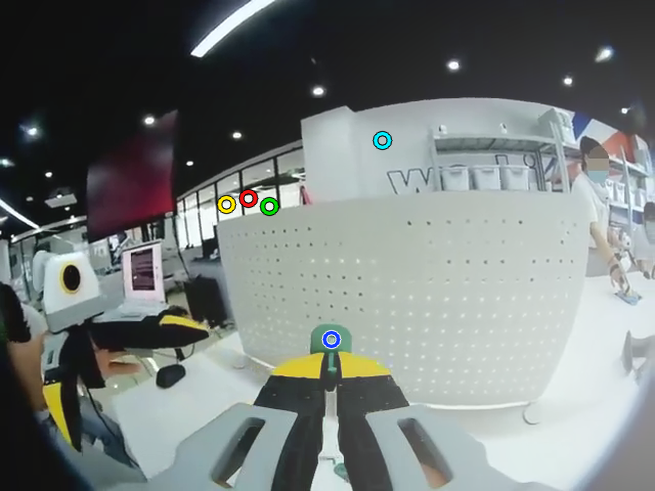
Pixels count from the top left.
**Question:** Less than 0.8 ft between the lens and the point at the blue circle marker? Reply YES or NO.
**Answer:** YES.

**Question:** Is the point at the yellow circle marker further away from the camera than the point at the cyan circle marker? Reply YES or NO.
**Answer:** YES.

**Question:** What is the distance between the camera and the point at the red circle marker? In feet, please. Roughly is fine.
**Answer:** 14 ft.

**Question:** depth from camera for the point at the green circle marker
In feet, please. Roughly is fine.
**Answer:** 13 ft.

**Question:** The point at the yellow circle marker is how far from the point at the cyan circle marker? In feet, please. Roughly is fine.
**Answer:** 13 ft.

